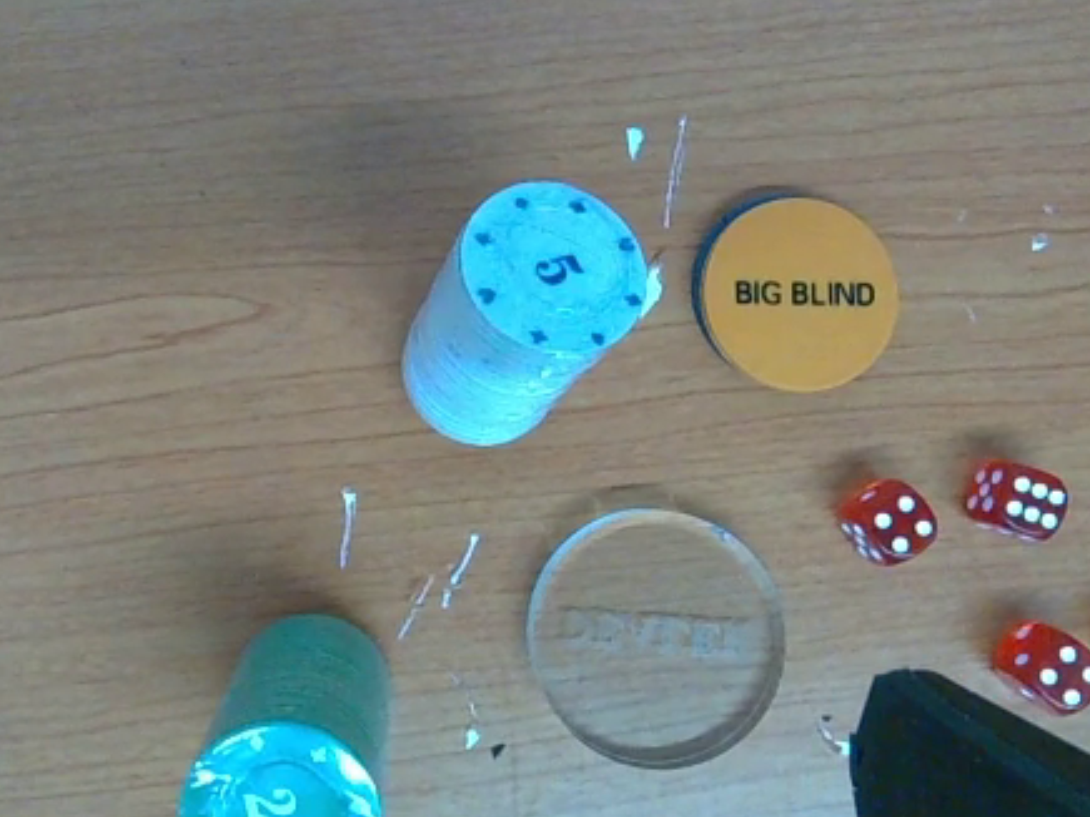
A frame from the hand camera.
On which side should I place a label so it stays clear of the orange Big Blind disc, right or left?
Answer: left
If the camera pans left, will the orange Big Blind disc drift toward the middle of the frame?
Answer: no
